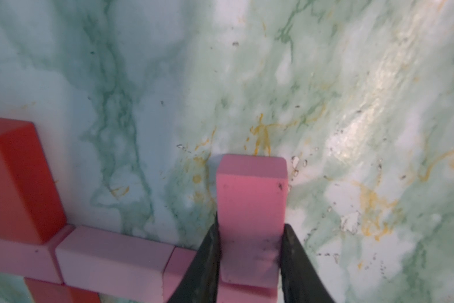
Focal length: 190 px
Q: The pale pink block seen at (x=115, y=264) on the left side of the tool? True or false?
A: True.
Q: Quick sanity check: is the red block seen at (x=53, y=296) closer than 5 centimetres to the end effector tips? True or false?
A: False.
